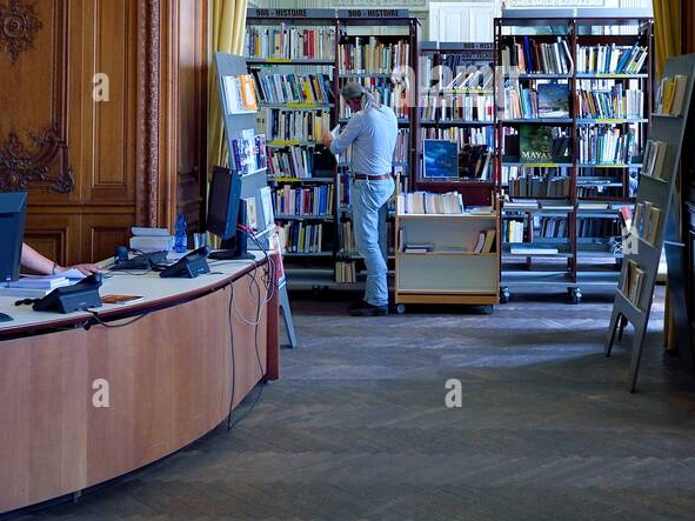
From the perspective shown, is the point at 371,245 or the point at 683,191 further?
the point at 371,245

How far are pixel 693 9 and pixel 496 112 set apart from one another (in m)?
2.99

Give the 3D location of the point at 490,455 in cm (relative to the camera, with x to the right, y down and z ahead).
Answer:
(70, 92, 411)

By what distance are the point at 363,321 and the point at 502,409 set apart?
241cm

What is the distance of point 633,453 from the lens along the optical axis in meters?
4.06

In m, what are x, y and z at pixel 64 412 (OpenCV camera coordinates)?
(-1.10, 0.57, 3.59)

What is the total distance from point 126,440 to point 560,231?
534 cm

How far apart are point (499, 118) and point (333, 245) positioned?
6.69 ft

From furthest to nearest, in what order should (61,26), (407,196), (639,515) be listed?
(407,196) → (61,26) → (639,515)

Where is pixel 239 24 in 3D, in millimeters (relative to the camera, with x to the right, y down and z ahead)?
(-763, -1690, 5924)

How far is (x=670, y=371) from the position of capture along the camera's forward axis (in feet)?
17.5

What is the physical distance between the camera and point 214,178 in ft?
15.8

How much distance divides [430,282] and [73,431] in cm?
412

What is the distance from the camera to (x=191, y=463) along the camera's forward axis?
164 inches

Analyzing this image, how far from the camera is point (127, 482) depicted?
396 centimetres

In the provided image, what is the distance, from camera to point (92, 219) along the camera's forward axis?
209 inches

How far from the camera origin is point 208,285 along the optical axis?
4145 mm

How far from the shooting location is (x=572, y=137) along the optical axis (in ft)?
25.2

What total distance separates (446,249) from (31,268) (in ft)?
12.3

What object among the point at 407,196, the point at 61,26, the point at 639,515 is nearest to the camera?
the point at 639,515

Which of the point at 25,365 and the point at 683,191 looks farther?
the point at 683,191

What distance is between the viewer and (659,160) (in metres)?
5.22

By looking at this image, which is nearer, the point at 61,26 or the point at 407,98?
the point at 61,26
